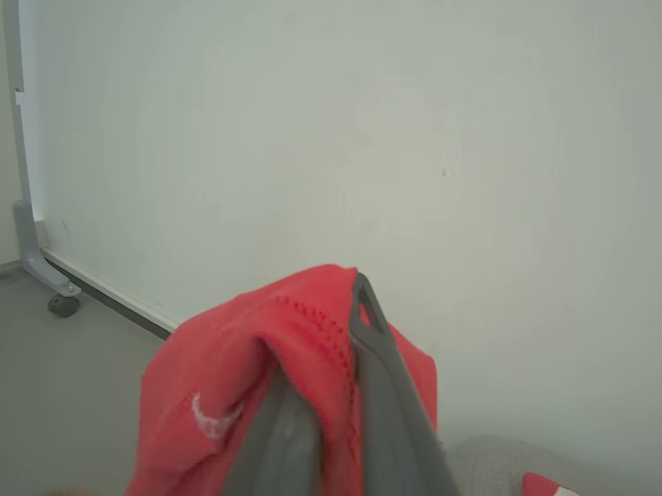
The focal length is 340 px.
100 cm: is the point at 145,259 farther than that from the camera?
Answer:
No.
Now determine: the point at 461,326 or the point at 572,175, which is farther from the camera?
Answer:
The point at 461,326.
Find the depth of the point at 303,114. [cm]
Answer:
Approx. 55.1 cm.
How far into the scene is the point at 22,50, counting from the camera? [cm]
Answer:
Approx. 76.2 cm.
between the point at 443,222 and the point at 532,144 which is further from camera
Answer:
The point at 443,222.
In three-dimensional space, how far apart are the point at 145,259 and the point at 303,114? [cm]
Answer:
Approx. 52.8 cm.
